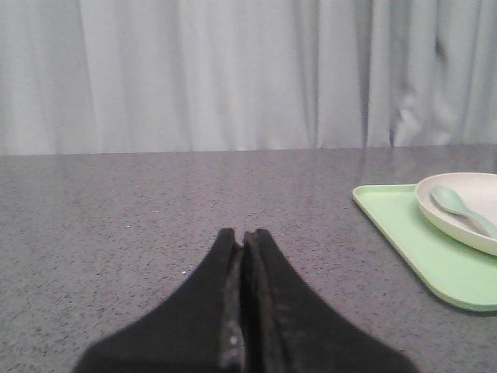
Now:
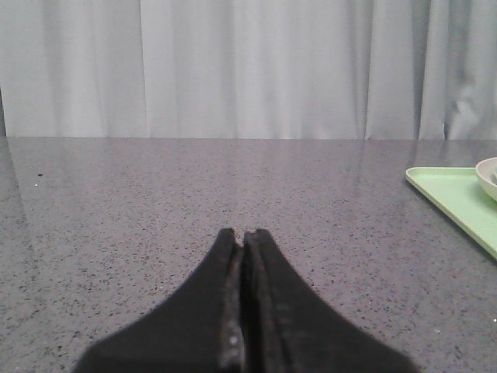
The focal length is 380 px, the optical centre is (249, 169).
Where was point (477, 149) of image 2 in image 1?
[418, 156]
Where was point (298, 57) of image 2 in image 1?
[250, 70]
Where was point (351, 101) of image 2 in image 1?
[303, 111]
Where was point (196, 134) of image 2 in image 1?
[150, 146]
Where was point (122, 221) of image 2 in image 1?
[74, 264]
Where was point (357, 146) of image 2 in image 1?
[309, 156]
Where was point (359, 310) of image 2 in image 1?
hidden
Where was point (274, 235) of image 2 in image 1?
hidden
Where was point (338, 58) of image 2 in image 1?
[289, 71]
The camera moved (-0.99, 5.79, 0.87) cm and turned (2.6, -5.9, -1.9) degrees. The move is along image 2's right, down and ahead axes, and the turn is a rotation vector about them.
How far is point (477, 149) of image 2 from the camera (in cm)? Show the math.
Same point in image 1: (418, 156)
Lens distortion: small
With the camera's turn undone = (418, 156) rotated by (-2.6, 5.9, 1.9) degrees = (467, 180)
Shift in y = 180 - 149 = 31 px
Pixels from centre = 180 - 169 = 11 px
Depth = (focal length · move down - pixels from centre · move ahead) / shift = (380 · 5.79 - 11 · 0.87) / 31 = (2200.2 - 9.57) / 31 = 2190.63 / 31 = 70.7 cm
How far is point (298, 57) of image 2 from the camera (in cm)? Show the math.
Same point in image 1: (250, 70)
Lens distortion: small
With the camera's turn undone = (250, 70) rotated by (-2.6, 5.9, 1.9) degrees = (292, 88)
Shift in y = 88 - 57 = 31 px
Pixels from centre = 88 - 169 = -81 px
Depth = (focal length · move down - pixels from centre · move ahead) / shift = (380 · 5.79 - (-81) · 0.87) / 31 = (2200.2 - (-70.47)) / 31 = 2270.67 / 31 = 73.2 cm
